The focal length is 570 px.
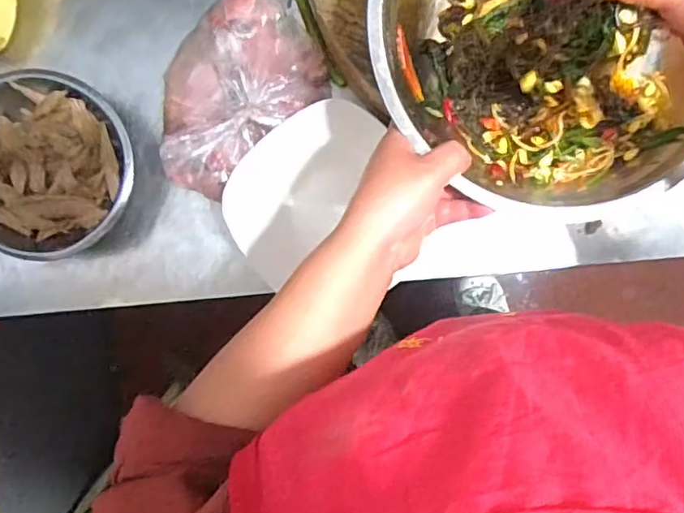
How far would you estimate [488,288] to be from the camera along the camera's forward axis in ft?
4.007

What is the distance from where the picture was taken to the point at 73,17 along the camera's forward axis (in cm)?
58.5

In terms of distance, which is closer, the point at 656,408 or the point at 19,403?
the point at 656,408

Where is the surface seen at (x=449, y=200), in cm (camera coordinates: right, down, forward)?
(8.1, -4.0, 41.3)

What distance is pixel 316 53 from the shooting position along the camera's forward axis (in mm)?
554

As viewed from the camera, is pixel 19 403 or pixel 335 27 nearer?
pixel 335 27

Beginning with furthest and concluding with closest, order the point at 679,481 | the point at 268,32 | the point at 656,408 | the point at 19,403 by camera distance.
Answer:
the point at 19,403 > the point at 268,32 > the point at 656,408 > the point at 679,481

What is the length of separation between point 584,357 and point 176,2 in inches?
20.11

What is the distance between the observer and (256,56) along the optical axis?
1.713 ft

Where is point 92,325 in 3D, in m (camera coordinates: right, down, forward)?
(-0.481, 0.142, 1.173)

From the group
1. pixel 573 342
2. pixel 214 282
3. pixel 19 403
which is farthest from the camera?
pixel 19 403

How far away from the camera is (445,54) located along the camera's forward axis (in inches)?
17.88

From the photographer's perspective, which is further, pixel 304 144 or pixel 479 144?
pixel 304 144

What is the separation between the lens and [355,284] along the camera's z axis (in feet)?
1.217

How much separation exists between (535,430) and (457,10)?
35.9 cm

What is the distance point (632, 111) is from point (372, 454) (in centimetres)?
35.1

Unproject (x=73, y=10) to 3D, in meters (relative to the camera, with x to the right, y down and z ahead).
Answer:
(-0.248, -0.230, 0.586)

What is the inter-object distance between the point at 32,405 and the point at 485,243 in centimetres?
88.1

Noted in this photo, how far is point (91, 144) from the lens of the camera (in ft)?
1.807

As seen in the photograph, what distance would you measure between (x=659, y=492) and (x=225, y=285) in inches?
18.69

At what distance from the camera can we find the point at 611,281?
1260mm

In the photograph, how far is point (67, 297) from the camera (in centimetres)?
59.8

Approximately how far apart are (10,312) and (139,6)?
322mm
